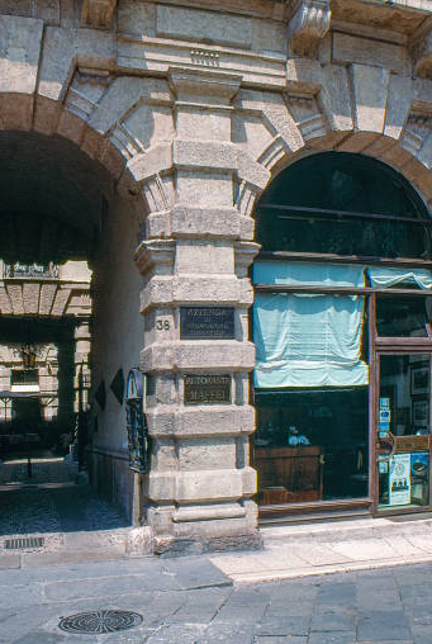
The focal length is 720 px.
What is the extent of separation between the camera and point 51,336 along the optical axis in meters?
24.9

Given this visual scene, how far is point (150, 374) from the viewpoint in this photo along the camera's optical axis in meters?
8.10

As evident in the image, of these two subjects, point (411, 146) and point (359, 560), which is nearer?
point (359, 560)

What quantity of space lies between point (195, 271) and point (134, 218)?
2281 millimetres

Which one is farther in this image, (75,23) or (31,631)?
(75,23)

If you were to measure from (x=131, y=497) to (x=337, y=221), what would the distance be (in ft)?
15.2

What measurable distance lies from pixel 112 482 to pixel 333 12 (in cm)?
787

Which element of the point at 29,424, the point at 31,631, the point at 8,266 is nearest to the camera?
the point at 31,631

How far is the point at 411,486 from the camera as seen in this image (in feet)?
31.0

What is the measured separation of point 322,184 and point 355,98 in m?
1.12

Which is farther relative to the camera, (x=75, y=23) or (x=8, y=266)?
(x=8, y=266)

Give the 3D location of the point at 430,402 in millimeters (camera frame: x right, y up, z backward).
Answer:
(2839, -1067, -9562)

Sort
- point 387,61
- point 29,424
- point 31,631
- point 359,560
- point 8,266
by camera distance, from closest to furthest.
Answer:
point 31,631
point 359,560
point 387,61
point 8,266
point 29,424

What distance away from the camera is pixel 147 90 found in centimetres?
815

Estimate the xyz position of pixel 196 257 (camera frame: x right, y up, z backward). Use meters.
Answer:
(-0.21, 0.71, -7.98)

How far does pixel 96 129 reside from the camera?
8018 mm

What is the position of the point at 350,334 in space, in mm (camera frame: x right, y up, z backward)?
(1708, -153, -9176)

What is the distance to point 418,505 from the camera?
31.1 ft

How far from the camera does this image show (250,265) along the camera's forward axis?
28.1 ft

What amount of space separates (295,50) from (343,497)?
5556mm

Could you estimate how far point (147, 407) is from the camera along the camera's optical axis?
323 inches

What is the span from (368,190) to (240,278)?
2518 millimetres

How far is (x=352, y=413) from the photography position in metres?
9.38
